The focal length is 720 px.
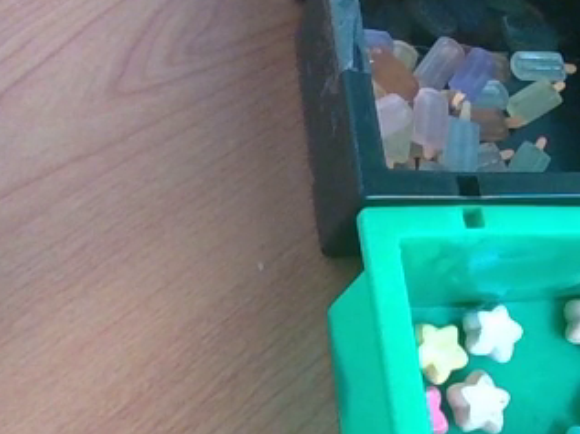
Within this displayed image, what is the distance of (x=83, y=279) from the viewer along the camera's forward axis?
0.839 feet

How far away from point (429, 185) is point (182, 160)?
0.111 m

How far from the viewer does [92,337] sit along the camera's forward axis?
0.815ft

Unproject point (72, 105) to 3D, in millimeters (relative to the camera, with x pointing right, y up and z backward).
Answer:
(-81, 42, -280)

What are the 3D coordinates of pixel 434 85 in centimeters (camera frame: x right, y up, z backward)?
(6.3, 5.7, -31.1)

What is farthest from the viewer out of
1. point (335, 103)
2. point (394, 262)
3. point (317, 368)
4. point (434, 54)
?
point (434, 54)

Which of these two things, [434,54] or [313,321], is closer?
[313,321]

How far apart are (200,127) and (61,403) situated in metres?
0.116

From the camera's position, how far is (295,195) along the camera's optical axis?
0.286 metres

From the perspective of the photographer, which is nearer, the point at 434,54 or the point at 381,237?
the point at 381,237

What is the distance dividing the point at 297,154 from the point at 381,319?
118mm

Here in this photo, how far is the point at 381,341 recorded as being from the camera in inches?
7.36

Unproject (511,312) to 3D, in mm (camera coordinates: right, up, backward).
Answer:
(90, -39, -283)

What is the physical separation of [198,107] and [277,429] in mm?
129

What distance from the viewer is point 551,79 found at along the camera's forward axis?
33.1 centimetres

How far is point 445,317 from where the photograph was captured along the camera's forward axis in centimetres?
27.2

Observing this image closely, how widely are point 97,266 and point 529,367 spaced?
0.169 m

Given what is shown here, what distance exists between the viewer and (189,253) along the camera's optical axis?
0.878 ft

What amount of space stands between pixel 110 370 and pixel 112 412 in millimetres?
14

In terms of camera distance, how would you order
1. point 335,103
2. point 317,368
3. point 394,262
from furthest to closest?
point 317,368
point 335,103
point 394,262

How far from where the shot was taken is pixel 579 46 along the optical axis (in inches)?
13.10

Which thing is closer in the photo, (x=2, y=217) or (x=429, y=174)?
(x=429, y=174)

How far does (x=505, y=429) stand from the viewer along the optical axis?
0.866ft
